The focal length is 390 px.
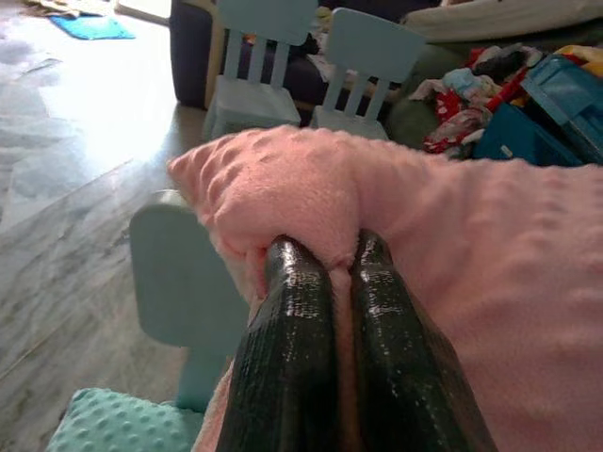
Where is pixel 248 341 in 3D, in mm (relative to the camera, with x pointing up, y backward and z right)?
(-20, -66, -10)

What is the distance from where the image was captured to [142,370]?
869 millimetres

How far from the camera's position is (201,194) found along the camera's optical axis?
0.17m

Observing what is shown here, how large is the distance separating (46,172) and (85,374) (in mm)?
728

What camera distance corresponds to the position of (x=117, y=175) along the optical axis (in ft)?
4.32

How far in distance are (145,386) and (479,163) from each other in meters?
0.89

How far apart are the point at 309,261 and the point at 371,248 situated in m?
0.01

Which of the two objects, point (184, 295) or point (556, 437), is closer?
point (556, 437)

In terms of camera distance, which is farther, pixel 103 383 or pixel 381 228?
pixel 103 383

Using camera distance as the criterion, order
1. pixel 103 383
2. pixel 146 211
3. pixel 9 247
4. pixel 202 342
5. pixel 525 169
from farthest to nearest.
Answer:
pixel 9 247 > pixel 103 383 > pixel 202 342 > pixel 146 211 > pixel 525 169

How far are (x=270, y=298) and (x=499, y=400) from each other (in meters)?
0.06

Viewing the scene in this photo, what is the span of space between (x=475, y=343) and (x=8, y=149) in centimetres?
157.2

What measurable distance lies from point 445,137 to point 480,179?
1148 millimetres

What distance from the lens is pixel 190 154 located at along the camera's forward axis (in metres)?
0.19

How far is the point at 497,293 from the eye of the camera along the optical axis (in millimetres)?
110

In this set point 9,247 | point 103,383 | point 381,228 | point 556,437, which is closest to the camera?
point 556,437

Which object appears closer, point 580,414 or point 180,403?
point 580,414

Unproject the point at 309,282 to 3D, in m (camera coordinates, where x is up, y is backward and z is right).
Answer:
(-0.011, -0.073, 0.001)

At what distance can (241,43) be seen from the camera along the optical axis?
1.43 m

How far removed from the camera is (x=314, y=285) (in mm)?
73

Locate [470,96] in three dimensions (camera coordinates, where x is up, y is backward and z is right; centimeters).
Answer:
(41.6, -122.4, 52.6)

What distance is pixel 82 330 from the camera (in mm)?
897

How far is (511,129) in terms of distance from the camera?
103.7 centimetres
